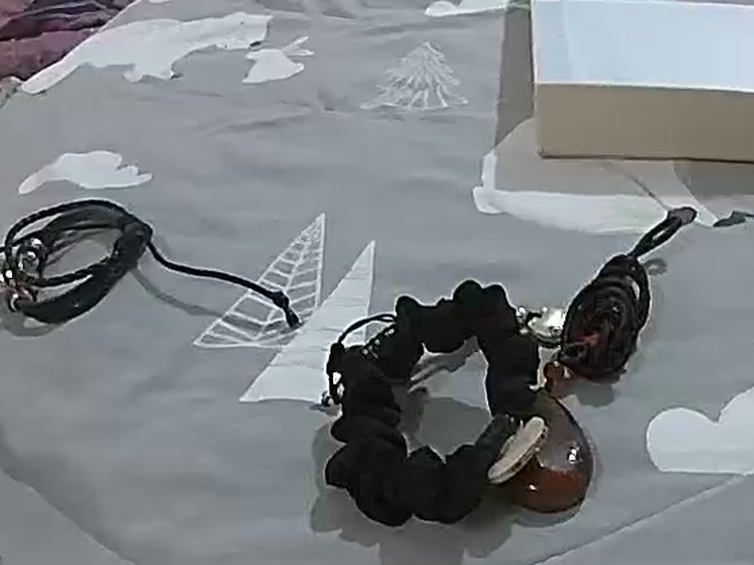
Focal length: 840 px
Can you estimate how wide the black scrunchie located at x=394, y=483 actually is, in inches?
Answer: It's about 2.1 in across.
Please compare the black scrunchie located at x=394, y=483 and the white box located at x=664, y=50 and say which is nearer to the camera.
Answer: Looks like the black scrunchie.
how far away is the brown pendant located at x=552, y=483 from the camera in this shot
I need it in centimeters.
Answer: 21.5 cm.
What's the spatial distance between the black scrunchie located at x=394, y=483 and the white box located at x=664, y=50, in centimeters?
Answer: I'd say 32.7 cm.
